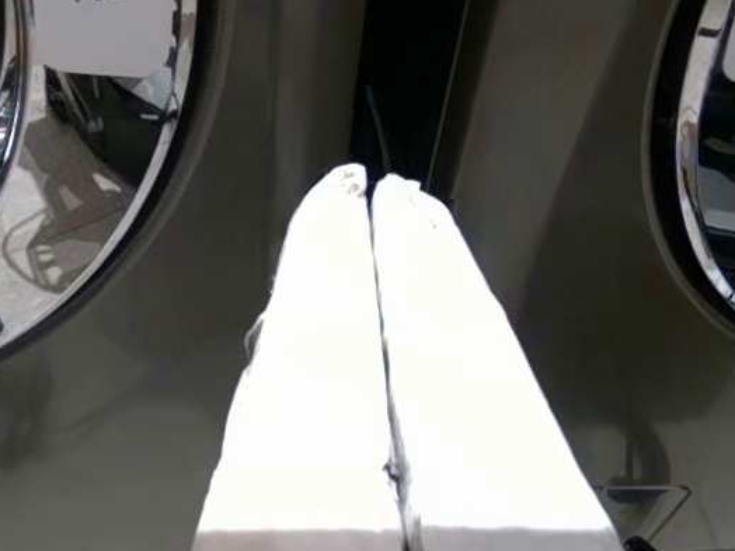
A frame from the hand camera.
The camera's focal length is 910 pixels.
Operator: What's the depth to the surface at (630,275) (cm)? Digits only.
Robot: 48.4
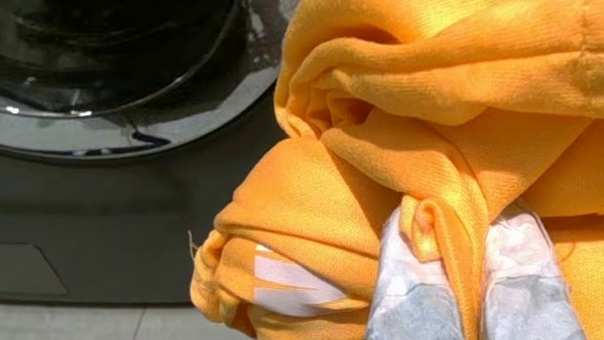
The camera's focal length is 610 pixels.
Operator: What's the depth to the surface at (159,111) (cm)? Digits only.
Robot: 62.7
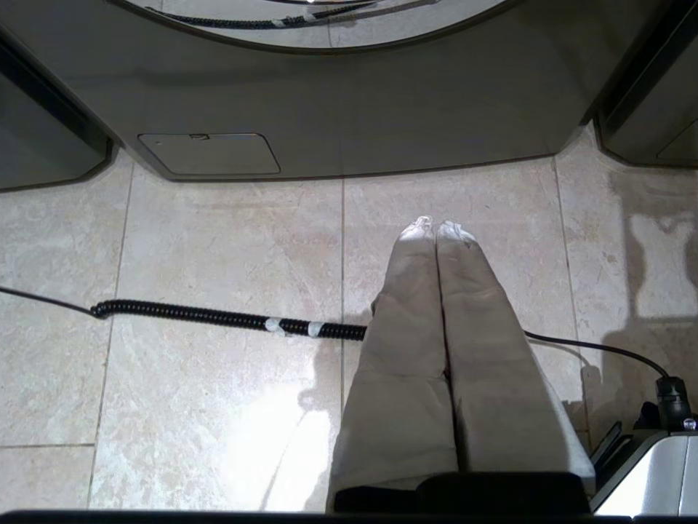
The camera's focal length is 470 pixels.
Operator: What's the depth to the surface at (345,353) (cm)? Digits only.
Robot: 66.4
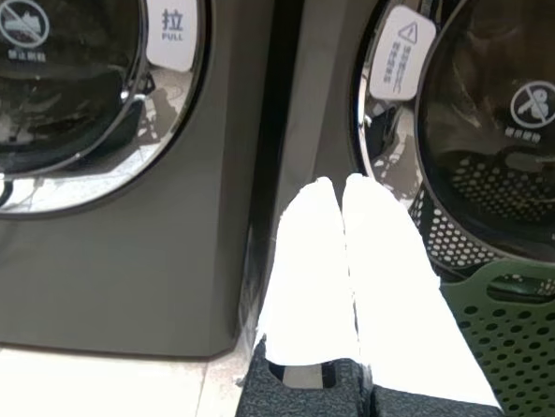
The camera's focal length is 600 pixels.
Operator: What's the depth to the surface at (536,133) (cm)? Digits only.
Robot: 66.0
